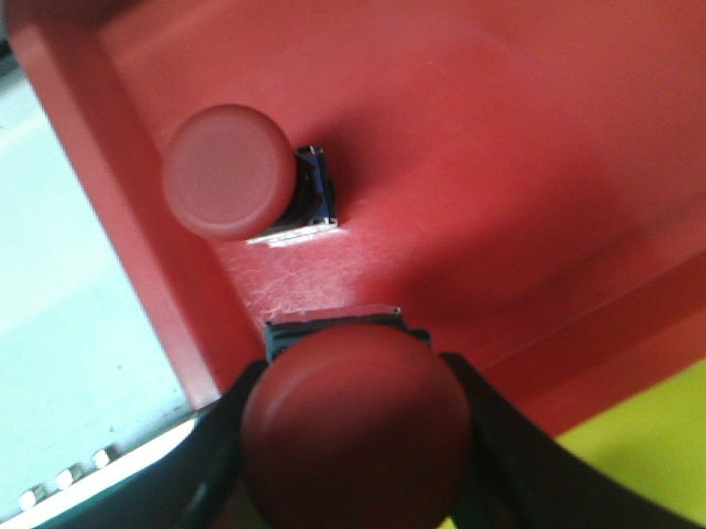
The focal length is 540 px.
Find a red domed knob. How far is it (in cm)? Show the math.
Location: (356, 421)
Edges: (243, 427), (470, 427)
Span in pixels = 470 − 243 = 227 px
Actual span ≈ 3.5 cm
Depth = focal length × actual span / span in pixels = 540 × 3.5 / 227 = 8.3 cm
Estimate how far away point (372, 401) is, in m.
0.079
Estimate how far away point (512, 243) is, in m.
0.217
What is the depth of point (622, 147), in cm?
21.2
